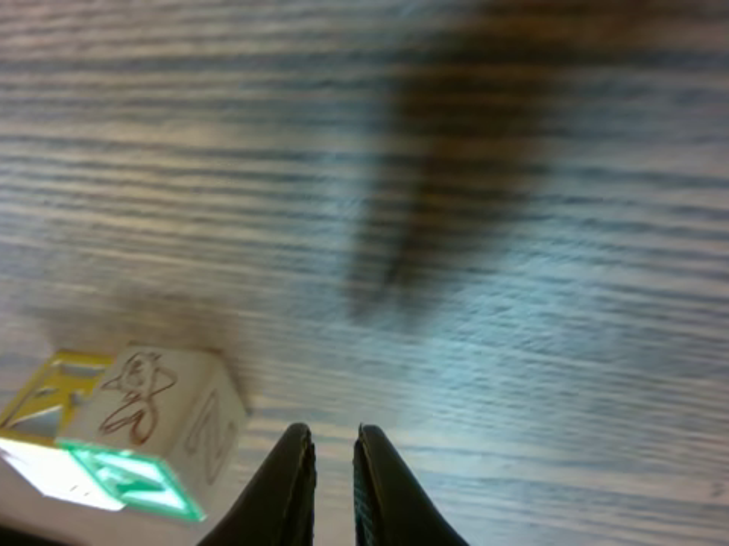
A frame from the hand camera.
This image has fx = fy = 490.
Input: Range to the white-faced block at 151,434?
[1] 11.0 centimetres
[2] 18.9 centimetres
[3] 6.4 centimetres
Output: [1] 11.0 centimetres
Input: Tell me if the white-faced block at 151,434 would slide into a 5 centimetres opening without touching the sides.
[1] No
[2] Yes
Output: [2] Yes
